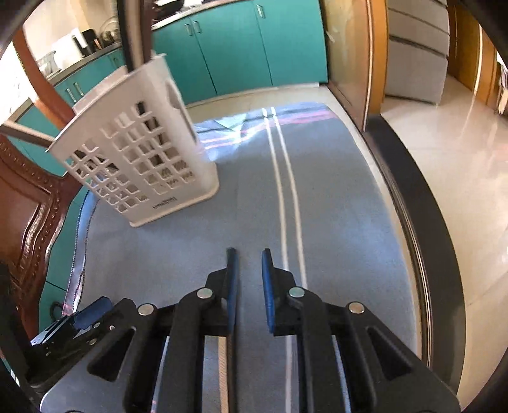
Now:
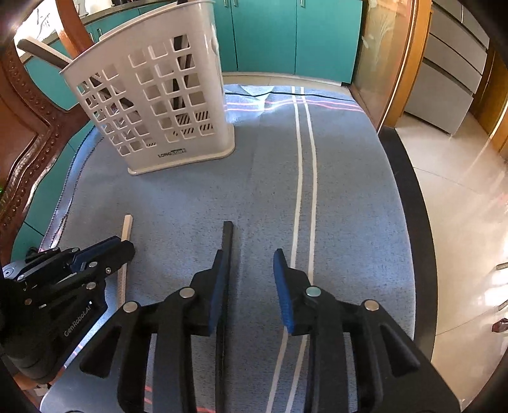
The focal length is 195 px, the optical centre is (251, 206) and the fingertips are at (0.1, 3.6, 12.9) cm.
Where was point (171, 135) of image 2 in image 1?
[159, 188]
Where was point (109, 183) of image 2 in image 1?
[115, 238]
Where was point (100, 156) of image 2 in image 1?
[102, 215]
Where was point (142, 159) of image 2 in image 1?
[140, 212]
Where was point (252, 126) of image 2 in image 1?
[232, 160]
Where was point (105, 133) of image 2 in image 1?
[101, 196]
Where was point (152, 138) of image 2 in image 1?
[143, 193]
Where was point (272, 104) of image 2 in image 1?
[247, 133]
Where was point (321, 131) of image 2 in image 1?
[295, 151]
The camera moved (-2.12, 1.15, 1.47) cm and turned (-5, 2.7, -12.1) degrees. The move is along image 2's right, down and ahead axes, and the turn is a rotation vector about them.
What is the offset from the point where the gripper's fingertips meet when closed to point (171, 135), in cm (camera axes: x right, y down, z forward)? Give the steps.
In image 1: (159, 188)
Lens distortion: noticeable, but triangulation still works here
Corrected for the turn = (159, 188) rotated by (5, -2.7, 12.1) degrees = (154, 149)
Disparity in x = 154 - 171 = -17 px
Pixels from centre = 154 - 251 = -97 px
Depth = (focal length * move right - pixels from centre * move ahead) / disparity = (195 * (-2.12) - (-97) * 1.47) / (-17) = (-413.4 - (-142.59)) / (-17) = -270.81 / (-17) = 15.9 cm
Right of the camera ≈ -7.4 cm
Down from the camera ≈ -6.5 cm
Offset = (right, down, depth) - fingertips = (-7.4, -6.5, 15.9) - (0.1, 3.6, 12.9) = (-7.5, -10.1, 3.0) cm
Between the fingers? no
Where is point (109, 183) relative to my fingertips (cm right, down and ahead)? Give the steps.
In image 1: (115, 238)
Lens distortion: noticeable, but triangulation still works here
Corrected for the turn = (115, 238) rotated by (5, -2.7, 12.1) degrees = (99, 191)
Disparity in x = 99 - 109 = -10 px
Pixels from centre = 99 - 251 = -152 px
Depth = (focal length * move right - pixels from centre * move ahead) / disparity = (195 * (-2.12) - (-152) * 1.47) / (-10) = (-413.4 - (-223.44)) / (-10) = -189.96 / (-10) = 19.0 cm
Right of the camera ≈ -17.5 cm
Down from the camera ≈ -2.8 cm
Offset = (right, down, depth) - fingertips = (-17.5, -2.8, 19.0) - (0.1, 3.6, 12.9) = (-17.6, -6.4, 6.1) cm
Between the fingers? no
